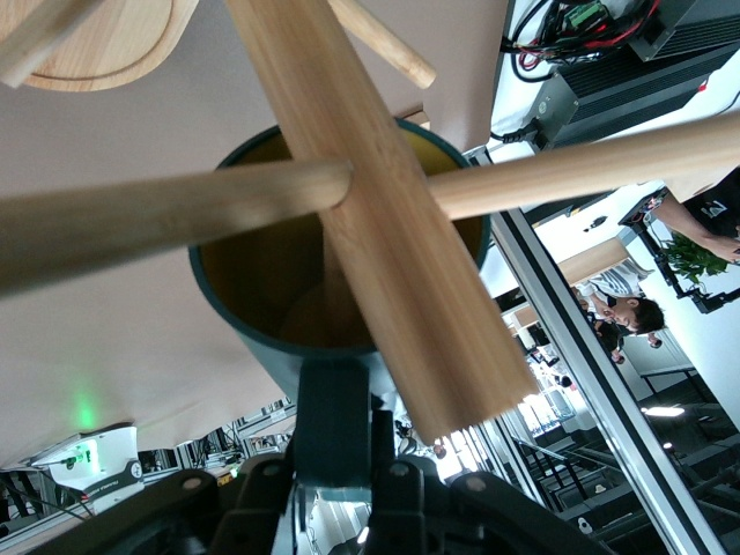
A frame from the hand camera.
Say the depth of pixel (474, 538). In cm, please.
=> 10.5 centimeters.
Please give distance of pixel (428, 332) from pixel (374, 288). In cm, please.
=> 1.2 centimeters.
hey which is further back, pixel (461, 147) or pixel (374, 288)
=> Pixel (461, 147).
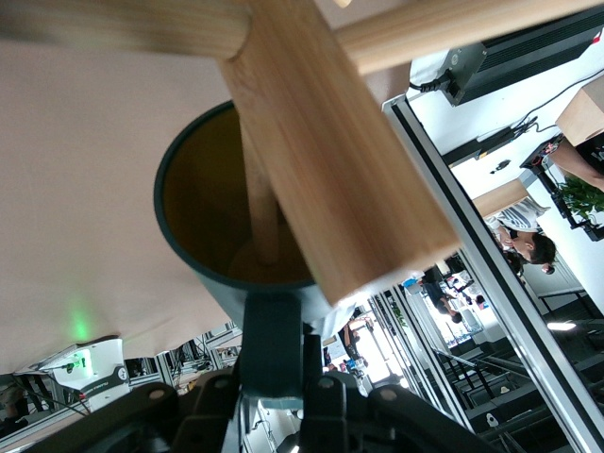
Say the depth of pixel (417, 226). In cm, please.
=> 6.3 centimeters.
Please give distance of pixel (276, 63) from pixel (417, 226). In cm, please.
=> 4.2 centimeters.
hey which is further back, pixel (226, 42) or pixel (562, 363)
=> Pixel (562, 363).
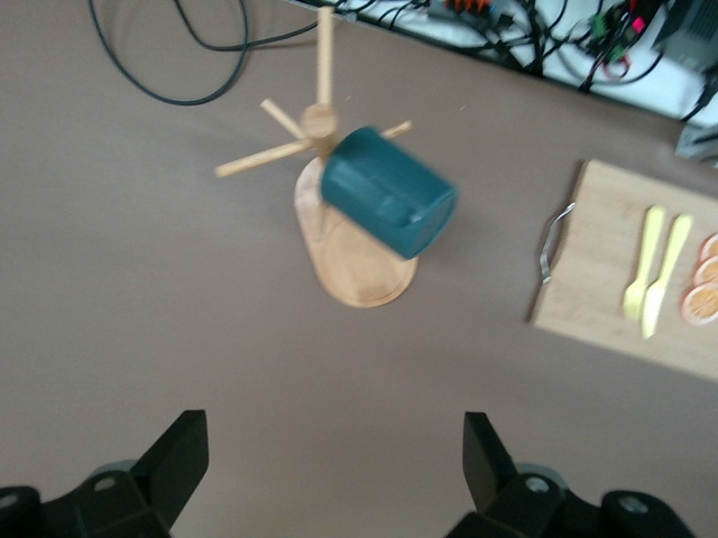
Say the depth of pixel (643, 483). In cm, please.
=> 64.5 centimeters.
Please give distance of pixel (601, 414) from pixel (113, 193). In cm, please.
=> 75.9 centimeters.
